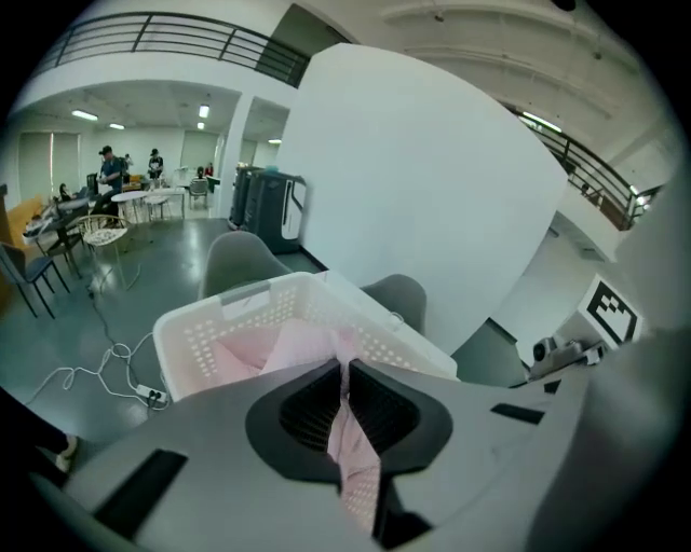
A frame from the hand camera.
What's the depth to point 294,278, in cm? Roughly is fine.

Estimated at 29 cm.

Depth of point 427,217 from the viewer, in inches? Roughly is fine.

Somewhere near 49 in.

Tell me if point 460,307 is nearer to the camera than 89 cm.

No.

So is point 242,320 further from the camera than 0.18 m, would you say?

Yes.

